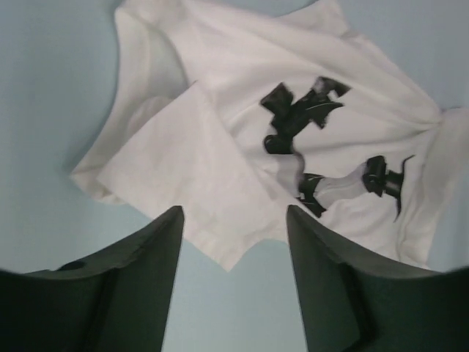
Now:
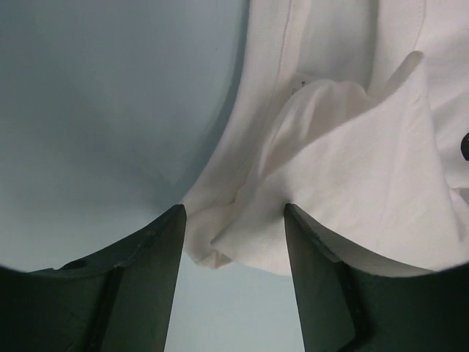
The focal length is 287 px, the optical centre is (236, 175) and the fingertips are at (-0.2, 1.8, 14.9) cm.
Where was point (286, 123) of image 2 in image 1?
[138, 115]
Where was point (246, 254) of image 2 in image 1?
[117, 187]
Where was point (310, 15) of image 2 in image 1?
[151, 68]
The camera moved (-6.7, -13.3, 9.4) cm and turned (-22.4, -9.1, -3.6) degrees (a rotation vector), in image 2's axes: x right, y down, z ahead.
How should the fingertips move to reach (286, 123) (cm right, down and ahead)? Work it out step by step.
Match in image 1: (138, 115)
Lens distortion: small
Without the rotation = (138, 115) rotated by (22.4, 9.1, 3.6) degrees = (183, -20)
Parallax in y = -20 − 123 = -143 px
Pixels from centre = -20 − 175 = -195 px
Depth = (focal length × move down − pixels from centre × move ahead) ÷ parallax = (287 × (-13.3) − (-195) × 9.4) ÷ (-143) = (-3817.1 − (-1833)) ÷ (-143) = -1984.1 ÷ (-143) = 13.9 cm
Right of the camera = (x − centre x) × depth ÷ focal length = (286 − 236) × 13.9 ÷ 287 = 2.4 cm
Down from the camera = (y − centre y) × depth ÷ focal length = (123 − 175) × 13.9 ÷ 287 = -2.5 cm
From the fingertips = (right, down, depth) − fingertips = (2.4, -2.5, 13.9) − (-0.2, 1.8, 14.9) = (2.6, -4.3, -1.0) cm
Between the fingers? no
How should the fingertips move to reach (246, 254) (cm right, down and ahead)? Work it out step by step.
Match in image 1: (117, 187)
Lens distortion: small
Without the rotation = (117, 187) rotated by (22.4, 9.1, 3.6) degrees = (165, 66)
Parallax in y = 66 − 254 = -188 px
Pixels from centre = 66 − 175 = -109 px
Depth = (focal length × move down − pixels from centre × move ahead) ÷ parallax = (287 × (-13.3) − (-109) × 9.4) ÷ (-188) = (-3817.1 − (-1024.6)) ÷ (-188) = -2792.5 ÷ (-188) = 14.9 cm
Right of the camera = (x − centre x) × depth ÷ focal length = (246 − 236) × 14.9 ÷ 287 = 0.5 cm
Down from the camera = (y − centre y) × depth ÷ focal length = (254 − 175) × 14.9 ÷ 287 = 4.1 cm
From the fingertips = (right, down, depth) − fingertips = (0.5, 4.1, 14.9) − (-0.2, 1.8, 14.9) = (0.7, 2.3, 0.0) cm
Between the fingers? maybe
